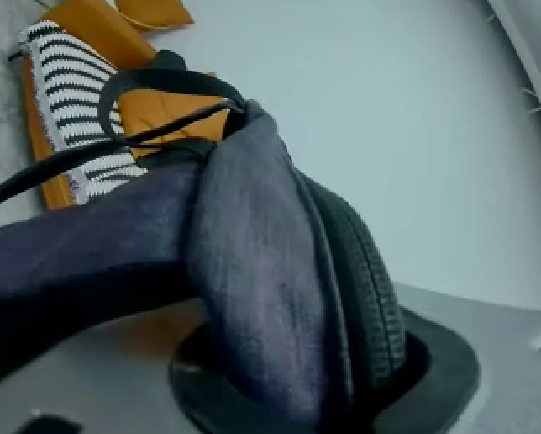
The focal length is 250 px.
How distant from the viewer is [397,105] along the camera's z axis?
4.057 feet

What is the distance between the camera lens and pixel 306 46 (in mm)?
1212

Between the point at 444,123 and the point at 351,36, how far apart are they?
0.79m

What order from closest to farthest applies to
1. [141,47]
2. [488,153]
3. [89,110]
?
[89,110] → [141,47] → [488,153]

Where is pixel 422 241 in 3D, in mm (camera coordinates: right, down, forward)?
(887, 183, 1376)

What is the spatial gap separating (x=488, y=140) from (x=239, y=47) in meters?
1.69

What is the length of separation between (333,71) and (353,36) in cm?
27.4

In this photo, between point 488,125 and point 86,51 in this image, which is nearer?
point 86,51

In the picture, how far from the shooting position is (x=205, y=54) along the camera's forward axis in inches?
49.52

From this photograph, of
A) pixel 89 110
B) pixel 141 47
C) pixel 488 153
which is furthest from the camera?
pixel 488 153

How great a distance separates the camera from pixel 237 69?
1.27 m

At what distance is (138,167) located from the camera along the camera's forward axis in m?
0.99

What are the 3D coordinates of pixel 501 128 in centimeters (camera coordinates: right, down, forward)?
(153.2, -50.0, 120.1)

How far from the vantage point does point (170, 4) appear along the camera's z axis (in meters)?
1.07

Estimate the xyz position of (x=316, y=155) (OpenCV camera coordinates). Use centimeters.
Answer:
(24.8, -32.7, 132.6)

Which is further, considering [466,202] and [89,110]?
[466,202]

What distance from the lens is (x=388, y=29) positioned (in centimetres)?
114.4

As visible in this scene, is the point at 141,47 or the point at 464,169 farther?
the point at 464,169

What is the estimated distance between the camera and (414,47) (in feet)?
3.78

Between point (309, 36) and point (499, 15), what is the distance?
4.526 ft

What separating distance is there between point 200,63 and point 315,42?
0.68 m

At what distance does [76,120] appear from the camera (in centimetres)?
73.0

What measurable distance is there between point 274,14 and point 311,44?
0.30 meters
